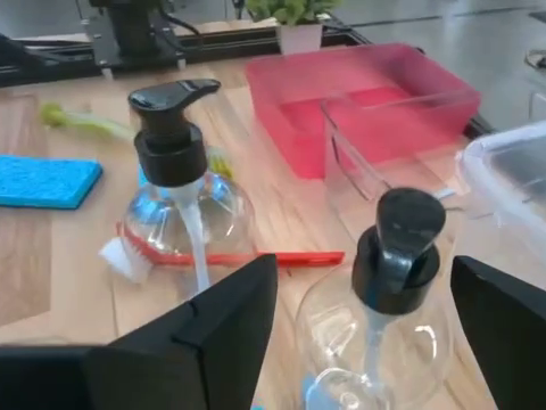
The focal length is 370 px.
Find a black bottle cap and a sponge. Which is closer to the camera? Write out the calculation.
Black bottle cap: pixel (168, 138), depth ≈ 16.6 cm
Sponge: pixel (19, 181), depth ≈ 36.1 cm
Depths: 16.6 < 36.1
Closer: black bottle cap
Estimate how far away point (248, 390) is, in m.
0.08
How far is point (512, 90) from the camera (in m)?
2.69
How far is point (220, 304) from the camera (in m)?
0.07
